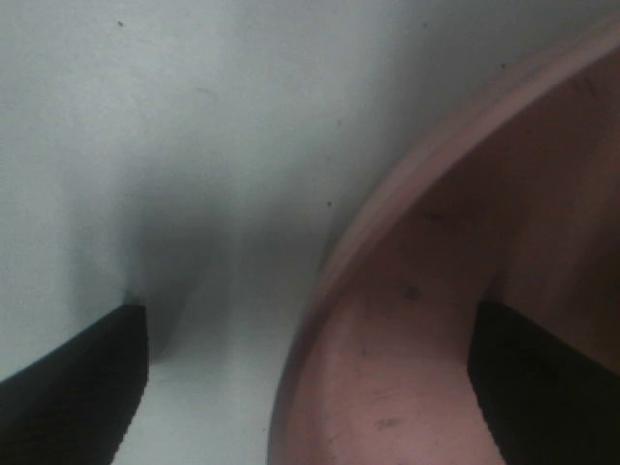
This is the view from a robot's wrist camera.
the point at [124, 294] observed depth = 4.6 inches
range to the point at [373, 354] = 4.7 inches
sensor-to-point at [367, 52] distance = 4.0 inches
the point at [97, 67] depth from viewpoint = 3.9 inches
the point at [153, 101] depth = 4.0 inches
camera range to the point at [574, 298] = 4.6 inches
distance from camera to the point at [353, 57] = 4.0 inches
